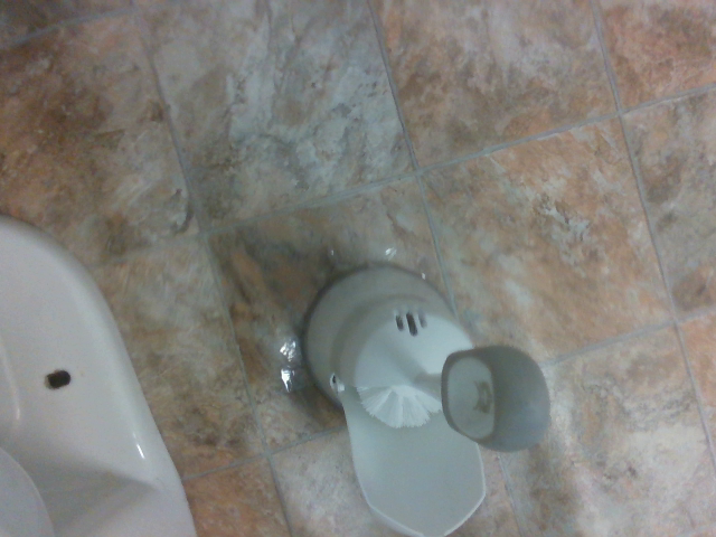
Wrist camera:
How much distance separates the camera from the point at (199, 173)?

0.571 meters

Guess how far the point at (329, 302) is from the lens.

0.564 meters

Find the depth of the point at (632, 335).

0.615 meters

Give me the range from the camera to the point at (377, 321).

0.449 meters

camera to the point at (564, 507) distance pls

0.613 meters

